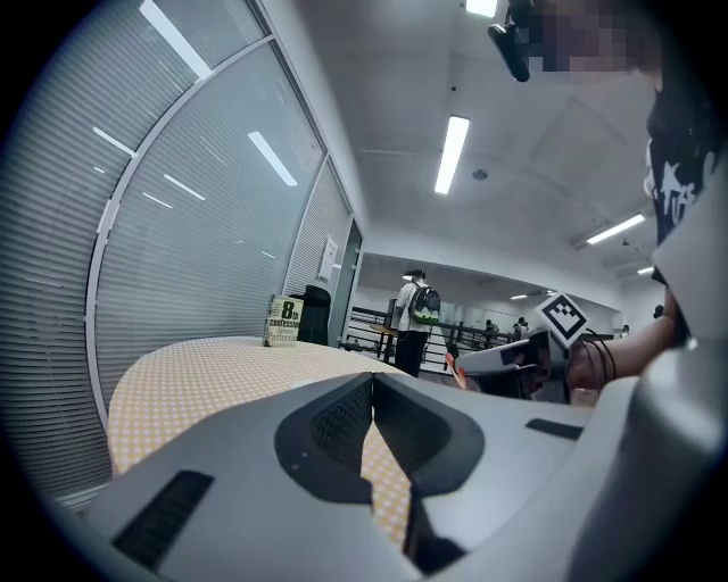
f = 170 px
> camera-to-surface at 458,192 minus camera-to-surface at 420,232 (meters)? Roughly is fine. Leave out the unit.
-0.6
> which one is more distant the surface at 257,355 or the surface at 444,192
surface at 444,192
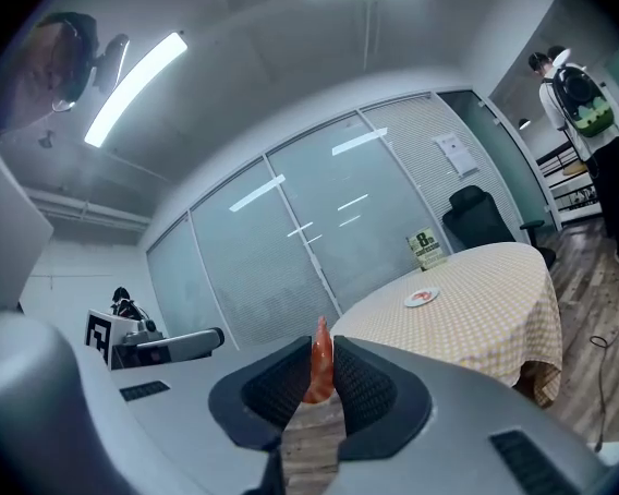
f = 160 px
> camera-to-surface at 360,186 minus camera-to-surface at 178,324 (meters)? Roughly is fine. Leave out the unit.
-0.3
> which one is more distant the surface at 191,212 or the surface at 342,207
surface at 191,212
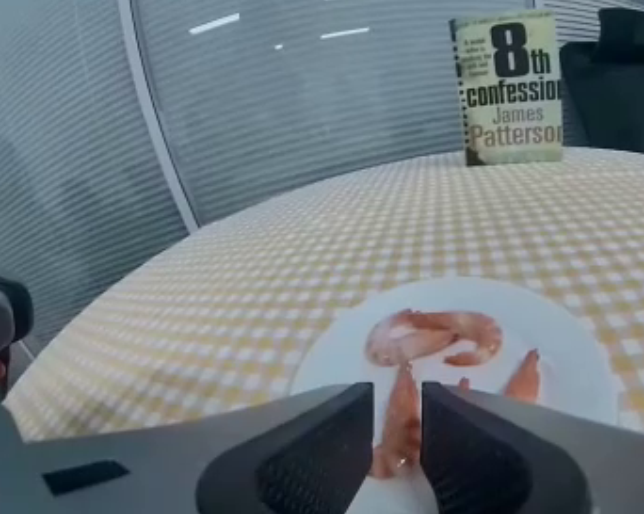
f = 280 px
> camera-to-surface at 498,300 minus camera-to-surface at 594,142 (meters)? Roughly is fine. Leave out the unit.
-0.4
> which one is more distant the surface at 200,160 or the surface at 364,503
surface at 200,160
